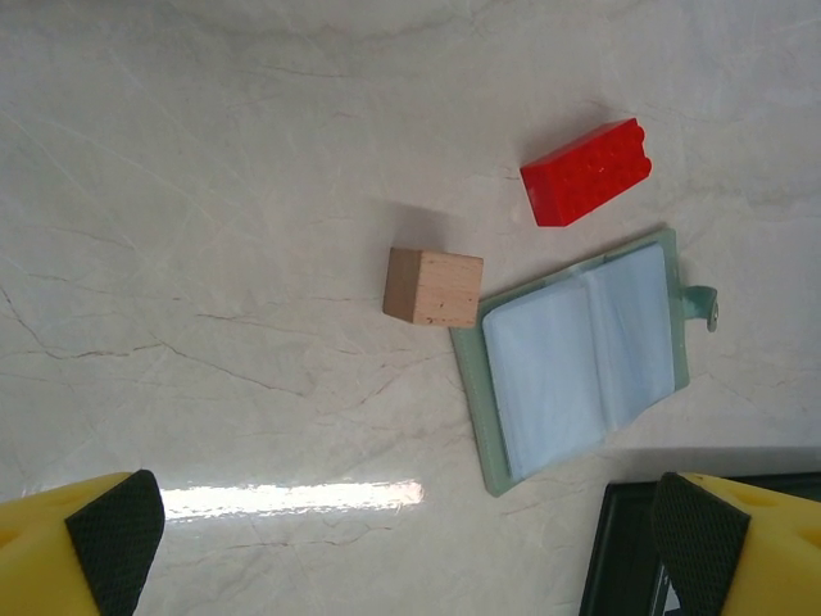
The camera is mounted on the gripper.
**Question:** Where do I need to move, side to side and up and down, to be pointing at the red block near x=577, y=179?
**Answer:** Right by 0.083 meters and up by 0.023 meters

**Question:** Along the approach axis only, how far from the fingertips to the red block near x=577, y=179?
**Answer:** 0.175 meters

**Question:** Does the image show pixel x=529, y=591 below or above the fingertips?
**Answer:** Below

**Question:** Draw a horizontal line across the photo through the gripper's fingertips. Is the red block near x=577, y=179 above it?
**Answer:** Yes

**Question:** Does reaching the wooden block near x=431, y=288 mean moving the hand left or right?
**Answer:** Right

